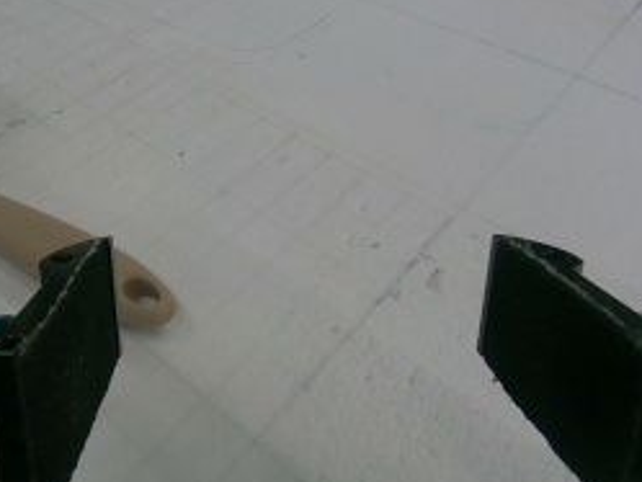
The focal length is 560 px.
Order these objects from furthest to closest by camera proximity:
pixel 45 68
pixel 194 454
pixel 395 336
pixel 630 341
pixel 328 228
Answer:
1. pixel 45 68
2. pixel 328 228
3. pixel 395 336
4. pixel 194 454
5. pixel 630 341

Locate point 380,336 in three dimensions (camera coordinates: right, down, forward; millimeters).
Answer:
(19, 32, 191)

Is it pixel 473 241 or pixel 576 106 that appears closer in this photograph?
pixel 473 241

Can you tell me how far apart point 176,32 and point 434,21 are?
0.148 m

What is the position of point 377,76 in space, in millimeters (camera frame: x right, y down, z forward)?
(28, -84, 294)

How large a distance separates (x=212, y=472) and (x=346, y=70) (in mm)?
213

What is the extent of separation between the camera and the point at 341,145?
256 mm

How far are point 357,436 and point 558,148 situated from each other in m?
0.169

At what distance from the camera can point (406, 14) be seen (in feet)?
1.116

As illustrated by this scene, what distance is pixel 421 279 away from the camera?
20.9 centimetres

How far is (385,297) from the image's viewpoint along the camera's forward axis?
20.2 cm

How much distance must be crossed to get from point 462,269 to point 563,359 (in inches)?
5.02

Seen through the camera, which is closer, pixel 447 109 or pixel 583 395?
pixel 583 395

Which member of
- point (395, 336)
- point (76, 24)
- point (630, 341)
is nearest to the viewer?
point (630, 341)

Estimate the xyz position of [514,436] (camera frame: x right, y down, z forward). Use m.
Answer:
(0.056, 0.058, 0.173)

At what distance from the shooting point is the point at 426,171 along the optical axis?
0.249 metres

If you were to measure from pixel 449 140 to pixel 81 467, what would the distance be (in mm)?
201

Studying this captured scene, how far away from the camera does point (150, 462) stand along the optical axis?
6.07 inches

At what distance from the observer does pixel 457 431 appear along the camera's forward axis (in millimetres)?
172

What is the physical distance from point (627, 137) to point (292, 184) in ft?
0.515

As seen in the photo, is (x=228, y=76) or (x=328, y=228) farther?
(x=228, y=76)

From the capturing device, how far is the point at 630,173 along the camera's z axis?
259 millimetres

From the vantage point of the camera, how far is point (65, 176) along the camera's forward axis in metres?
0.227
